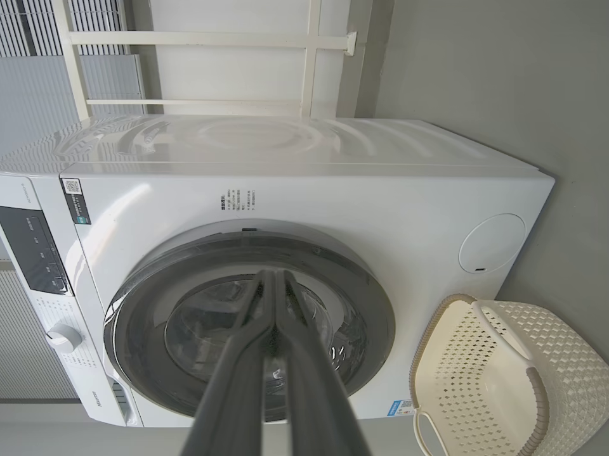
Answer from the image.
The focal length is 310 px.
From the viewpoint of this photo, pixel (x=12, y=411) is 60.6 in away.
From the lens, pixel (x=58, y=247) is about 15.1 in away.
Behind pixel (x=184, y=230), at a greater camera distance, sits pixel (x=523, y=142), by 4.5 in.
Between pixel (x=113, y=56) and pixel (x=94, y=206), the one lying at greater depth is pixel (x=113, y=56).
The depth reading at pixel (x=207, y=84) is 39.5 in.
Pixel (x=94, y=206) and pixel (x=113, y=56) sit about 33.2 in from each other.
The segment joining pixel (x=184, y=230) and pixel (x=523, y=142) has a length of 20.8 in.
